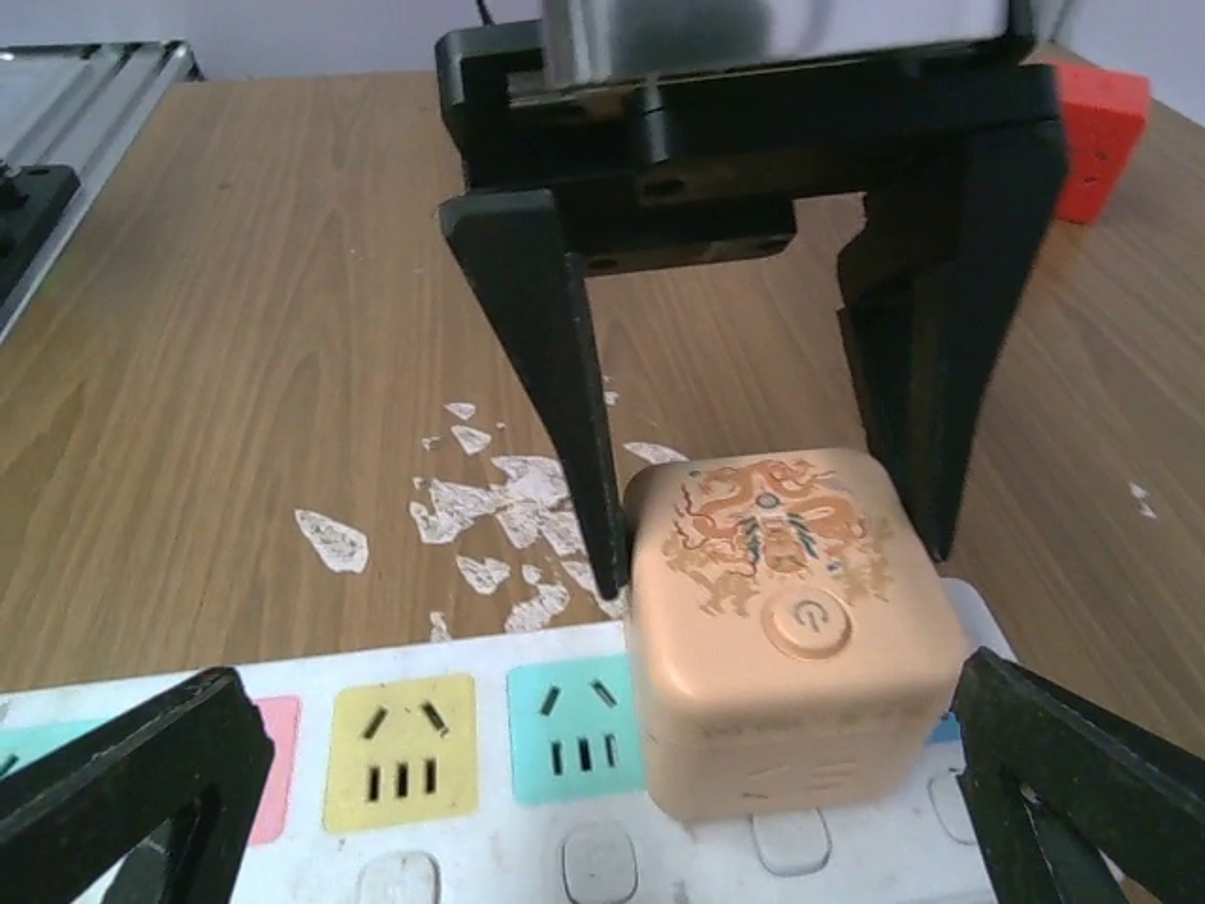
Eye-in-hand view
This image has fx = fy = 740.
Q: For the socket @ (403,739) to have a smaller x coordinate than the red cube @ (1106,104), which way must the x-axis increase across the image: right or left?
A: right
Q: If you pull the red cube @ (1106,104) toward the centre of the photo, on which side of it are you, right or left?
A: left
Q: In pixel coordinates with the origin at the top-left and y increasing downward, which has the smaller y value: the socket @ (403,739) or the red cube @ (1106,104)?
A: the red cube
Q: Which of the red cube @ (1106,104) or the socket @ (403,739) has the larger y coordinate if y increases upward in the image?
A: the red cube
Q: Starting at the camera, which would the arm touch after the shorter straight move, the red cube @ (1106,104) or the socket @ (403,739)?
A: the socket
